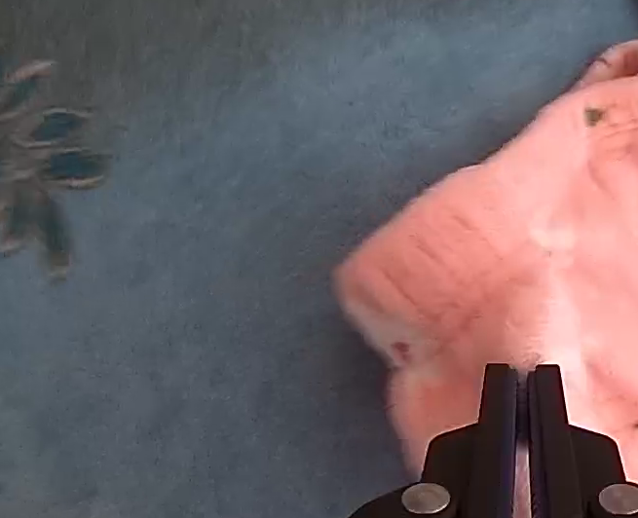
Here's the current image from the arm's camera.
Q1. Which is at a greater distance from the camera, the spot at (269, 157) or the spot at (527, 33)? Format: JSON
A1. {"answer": "spot at (527, 33)"}

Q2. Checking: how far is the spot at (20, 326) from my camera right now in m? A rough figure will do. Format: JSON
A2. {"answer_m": 0.20}

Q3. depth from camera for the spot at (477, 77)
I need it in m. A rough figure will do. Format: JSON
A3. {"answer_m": 0.29}

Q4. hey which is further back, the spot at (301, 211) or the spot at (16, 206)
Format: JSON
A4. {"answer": "spot at (301, 211)"}

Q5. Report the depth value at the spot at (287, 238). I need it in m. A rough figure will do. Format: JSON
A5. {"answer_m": 0.24}

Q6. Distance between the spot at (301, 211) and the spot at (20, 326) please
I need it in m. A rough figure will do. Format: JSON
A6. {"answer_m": 0.12}

